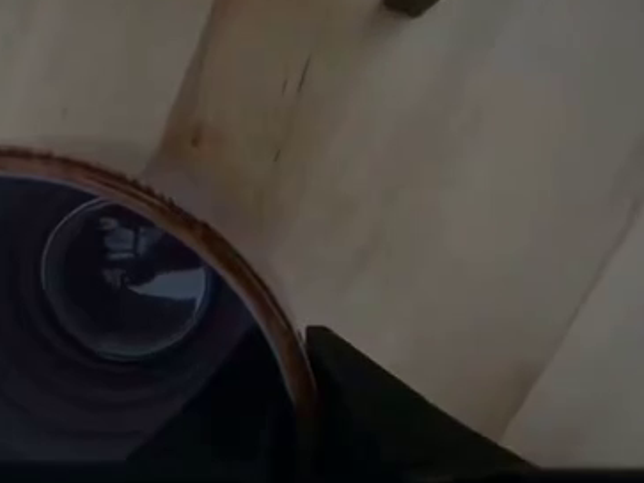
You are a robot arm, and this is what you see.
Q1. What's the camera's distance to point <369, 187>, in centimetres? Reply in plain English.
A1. From the viewpoint of this photo, point <369, 187> is 17.7 cm away.

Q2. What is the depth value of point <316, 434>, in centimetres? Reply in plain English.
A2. From where the picture was taken, point <316, 434> is about 8.8 cm away.

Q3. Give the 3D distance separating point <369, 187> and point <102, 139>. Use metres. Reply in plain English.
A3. A straight line from point <369, 187> to point <102, 139> would be 0.082 m long.

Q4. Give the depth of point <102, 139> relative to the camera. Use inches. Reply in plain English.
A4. Measured from the camera, point <102, 139> is 6.5 in away.

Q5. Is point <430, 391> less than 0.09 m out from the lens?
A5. No

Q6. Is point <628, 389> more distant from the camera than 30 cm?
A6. No

